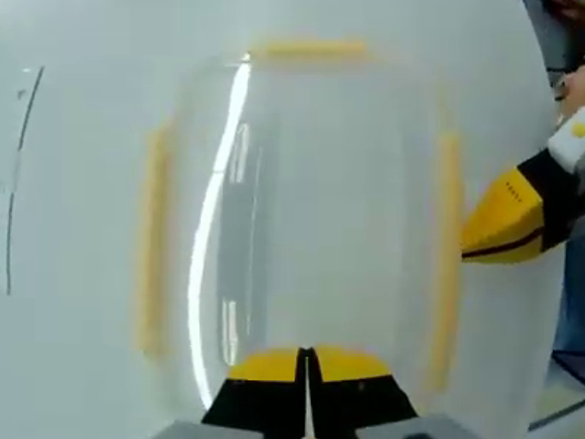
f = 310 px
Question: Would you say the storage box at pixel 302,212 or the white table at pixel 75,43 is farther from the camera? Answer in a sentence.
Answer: That would be the white table.

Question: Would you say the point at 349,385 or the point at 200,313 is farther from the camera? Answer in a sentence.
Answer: That would be the point at 200,313.

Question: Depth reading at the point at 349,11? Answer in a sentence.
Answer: The camera is 17.6 centimetres from the point at 349,11.

